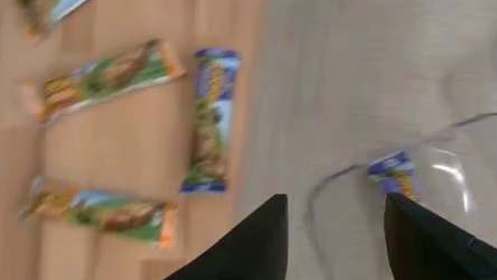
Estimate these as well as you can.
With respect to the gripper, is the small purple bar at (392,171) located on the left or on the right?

Hmm, right.

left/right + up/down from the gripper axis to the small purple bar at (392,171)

The gripper should go 2.9 inches right and 3.5 inches down.

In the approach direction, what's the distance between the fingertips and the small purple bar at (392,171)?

I'd say 8.6 inches.

